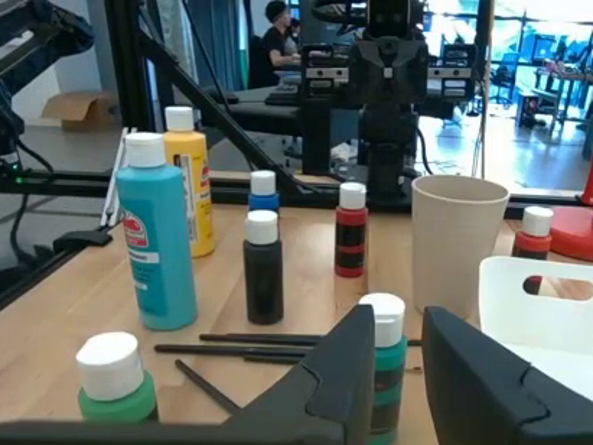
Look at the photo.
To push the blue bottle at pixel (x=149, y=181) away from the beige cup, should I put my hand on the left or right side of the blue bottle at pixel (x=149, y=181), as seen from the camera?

right

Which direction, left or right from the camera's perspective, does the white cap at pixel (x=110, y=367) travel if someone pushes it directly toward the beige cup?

right

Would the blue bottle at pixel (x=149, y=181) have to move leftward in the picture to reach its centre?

no

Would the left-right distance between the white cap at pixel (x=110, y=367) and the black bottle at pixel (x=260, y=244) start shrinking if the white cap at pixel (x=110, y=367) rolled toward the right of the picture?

yes

